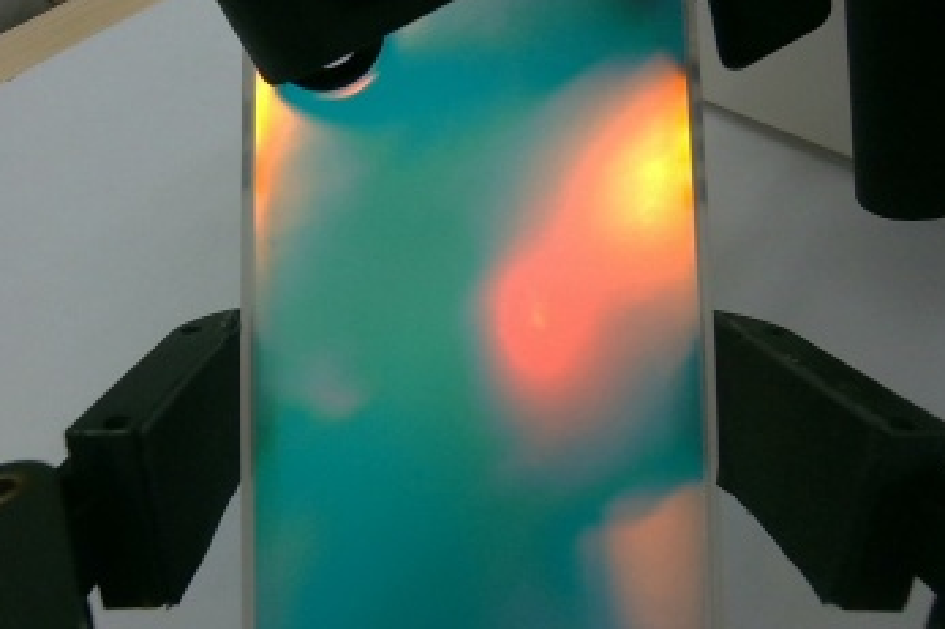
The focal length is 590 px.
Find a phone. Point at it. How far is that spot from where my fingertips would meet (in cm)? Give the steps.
Where the fingertips would meet: pixel (475, 341), depth ≈ 11.4 cm
Phone: pixel (475, 355), depth ≈ 7.9 cm
Ahead = object depth - fingertip depth = 7.9 - 11.4 = -3.5 cm
Right of the fingertips ≈ -0.3 cm
Down from the fingertips ≈ 0.0 cm
Distance = sqrt(ahead^2 + right^2 + down^2) = sqrt((-3.5)^2 + (-0.3)^2 + 0.0^2) = 3.5 cm
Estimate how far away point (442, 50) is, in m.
0.081
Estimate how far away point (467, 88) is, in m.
0.081
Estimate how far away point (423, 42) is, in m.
0.082
